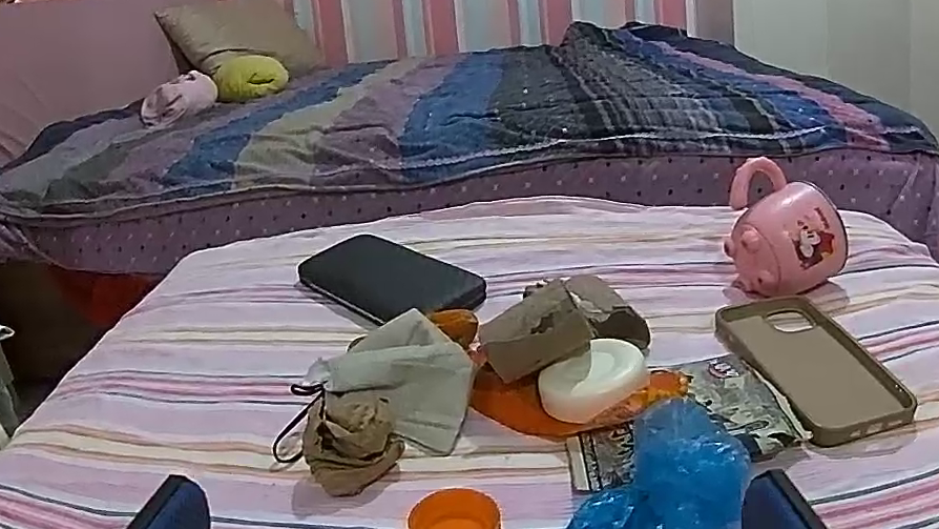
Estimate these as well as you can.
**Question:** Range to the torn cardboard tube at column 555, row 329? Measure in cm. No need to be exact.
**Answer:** 34

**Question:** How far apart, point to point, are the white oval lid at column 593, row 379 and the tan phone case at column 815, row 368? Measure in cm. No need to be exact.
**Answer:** 15

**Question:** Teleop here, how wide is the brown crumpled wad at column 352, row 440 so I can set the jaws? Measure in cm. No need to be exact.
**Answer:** 5

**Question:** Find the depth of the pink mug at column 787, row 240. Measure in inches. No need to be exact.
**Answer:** 17

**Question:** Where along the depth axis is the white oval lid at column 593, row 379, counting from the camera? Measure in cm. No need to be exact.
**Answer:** 34

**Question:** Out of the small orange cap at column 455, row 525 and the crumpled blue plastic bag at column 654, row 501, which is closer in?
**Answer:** crumpled blue plastic bag

